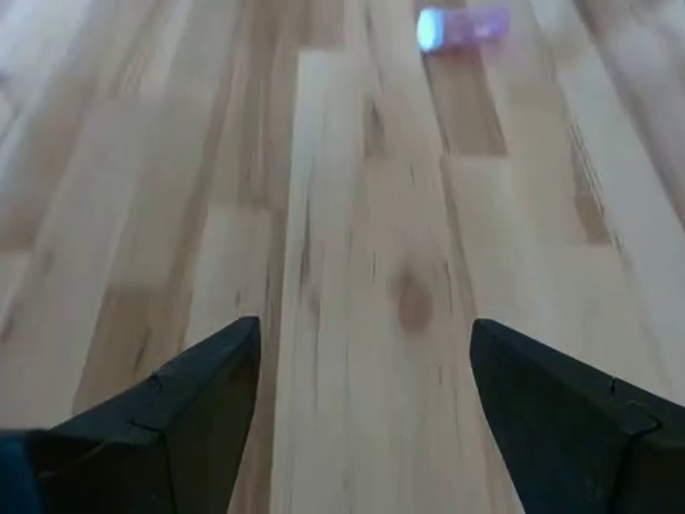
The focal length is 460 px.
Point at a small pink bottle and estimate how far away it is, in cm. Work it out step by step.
Location: (451, 29)
Edges: (417, 29), (507, 29)
Span in pixels = 507 - 417 = 90 px
Real span ~ 6.7 cm
Depth = focal length * real span / span in pixels = 460 * 6.7 / 90 = 34.2 cm
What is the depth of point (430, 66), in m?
0.323
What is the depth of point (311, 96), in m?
0.304
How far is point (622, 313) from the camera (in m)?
0.227
